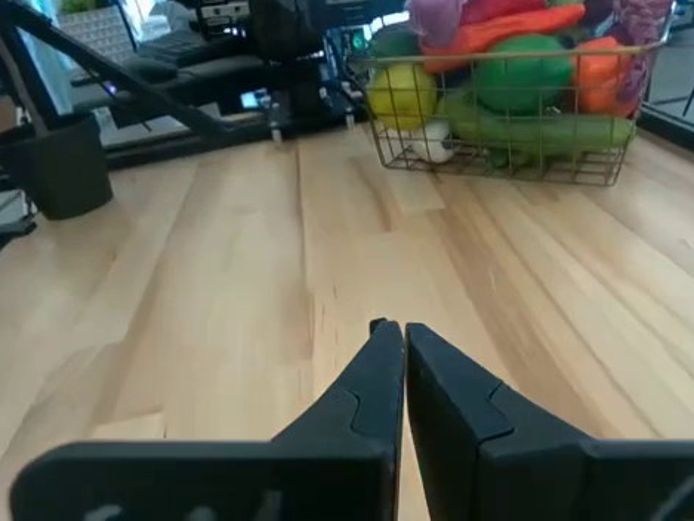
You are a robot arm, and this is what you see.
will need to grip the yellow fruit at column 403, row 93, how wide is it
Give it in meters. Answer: roughly 0.069 meters
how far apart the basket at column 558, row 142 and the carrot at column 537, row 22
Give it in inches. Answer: roughly 4.3 inches
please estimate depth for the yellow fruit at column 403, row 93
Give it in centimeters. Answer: roughly 47.7 centimeters
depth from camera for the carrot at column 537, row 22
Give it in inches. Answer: roughly 16.7 inches
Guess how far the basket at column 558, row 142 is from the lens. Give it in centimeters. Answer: roughly 43.0 centimeters
